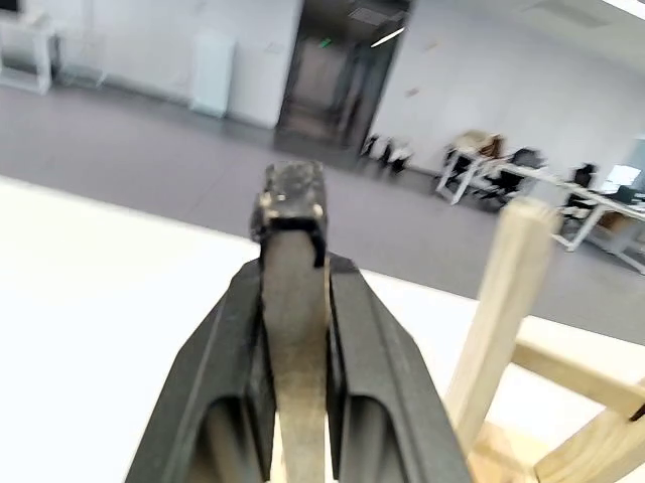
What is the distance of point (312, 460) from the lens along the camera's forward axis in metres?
0.085

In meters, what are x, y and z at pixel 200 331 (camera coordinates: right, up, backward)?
(-0.025, -0.016, -0.063)

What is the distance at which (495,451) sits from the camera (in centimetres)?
27.9

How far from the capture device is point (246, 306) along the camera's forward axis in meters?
0.068

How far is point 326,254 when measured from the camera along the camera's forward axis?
6.1cm

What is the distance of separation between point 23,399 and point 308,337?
0.282 meters

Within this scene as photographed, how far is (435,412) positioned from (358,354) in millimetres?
16

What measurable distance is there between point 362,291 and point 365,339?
13mm

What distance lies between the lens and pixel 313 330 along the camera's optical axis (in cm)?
6.5

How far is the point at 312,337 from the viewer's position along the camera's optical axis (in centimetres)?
6.6

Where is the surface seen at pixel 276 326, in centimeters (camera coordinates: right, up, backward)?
(-0.9, -1.5, -6.4)

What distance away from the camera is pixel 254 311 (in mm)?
67

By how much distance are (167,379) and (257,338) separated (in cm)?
1.8

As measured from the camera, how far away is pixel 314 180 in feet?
0.226

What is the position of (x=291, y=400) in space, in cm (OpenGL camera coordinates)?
(-0.7, -3.5, -7.3)

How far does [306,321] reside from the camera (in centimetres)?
6.4
